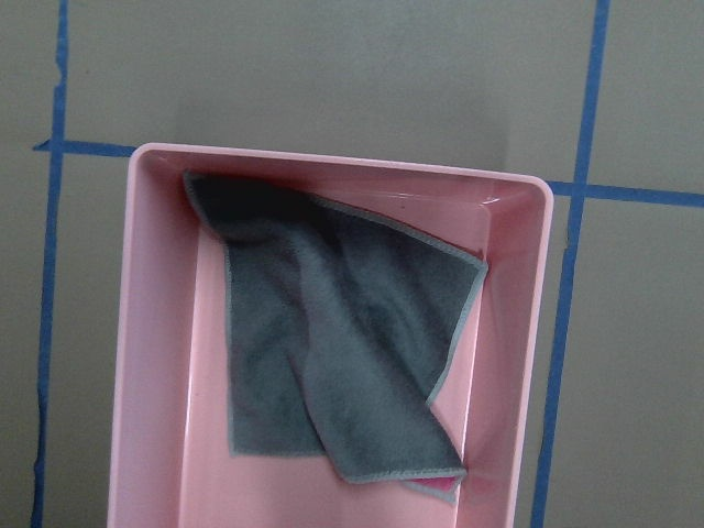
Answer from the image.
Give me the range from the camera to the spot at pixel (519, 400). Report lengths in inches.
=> 11.9 inches
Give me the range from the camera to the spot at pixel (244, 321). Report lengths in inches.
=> 15.7 inches
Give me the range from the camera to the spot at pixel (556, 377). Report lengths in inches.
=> 15.8 inches
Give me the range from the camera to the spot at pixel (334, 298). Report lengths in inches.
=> 14.3 inches
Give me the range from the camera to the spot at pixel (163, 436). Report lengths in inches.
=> 14.4 inches
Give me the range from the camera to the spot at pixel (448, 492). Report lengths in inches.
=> 15.9 inches
